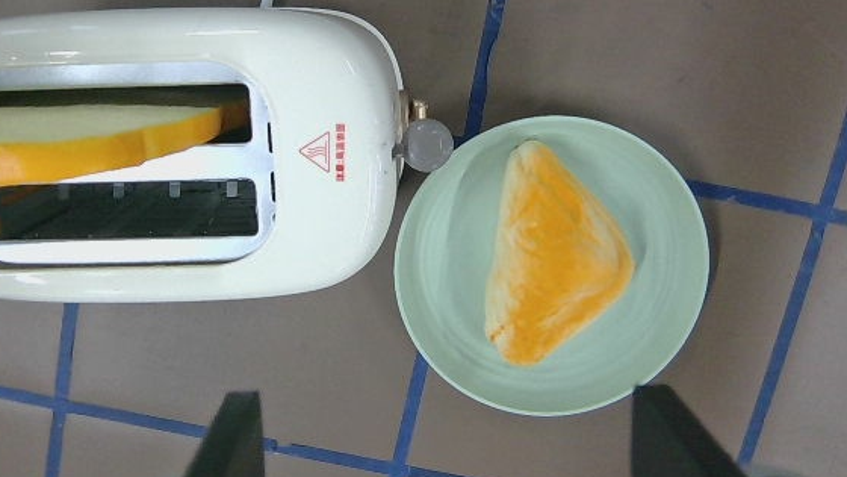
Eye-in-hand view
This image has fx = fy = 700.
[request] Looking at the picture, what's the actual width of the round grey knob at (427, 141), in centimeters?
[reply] 2.3 cm
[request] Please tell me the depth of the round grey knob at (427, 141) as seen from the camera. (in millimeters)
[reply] 313 mm
